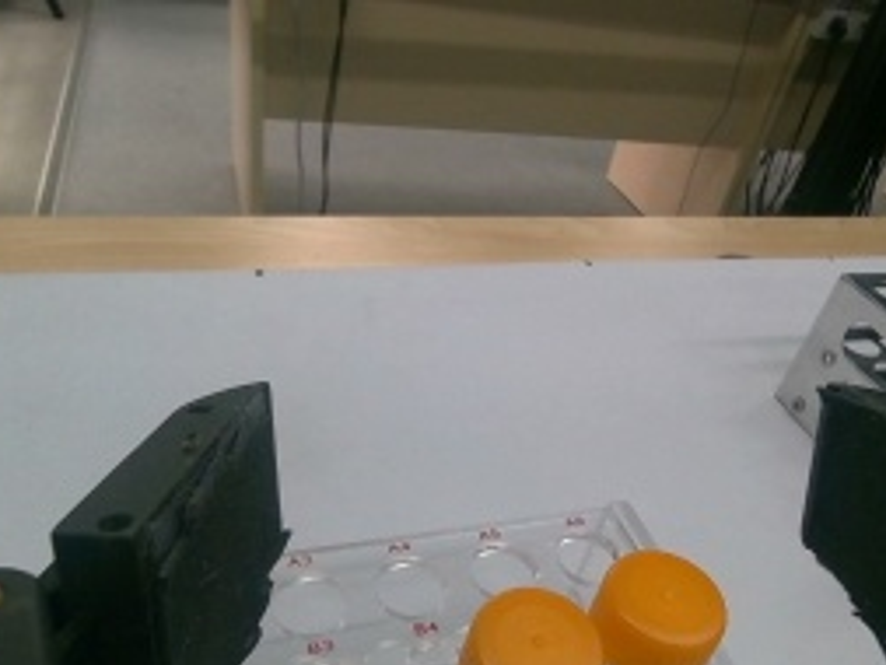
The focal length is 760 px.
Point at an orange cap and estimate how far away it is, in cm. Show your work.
Location: (660, 614)
Opposite edges: (601, 592), (714, 648)
Size in pixels = √((714 − 601)² + (648 − 592)²) = 126 px
Real size ≈ 1.9 cm
Distance from the camera = focal length × real size / size in pixels = 760 × 1.9 / 126 = 11.5 cm
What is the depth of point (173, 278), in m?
0.383
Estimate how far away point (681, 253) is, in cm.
54.6
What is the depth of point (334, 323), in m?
0.378
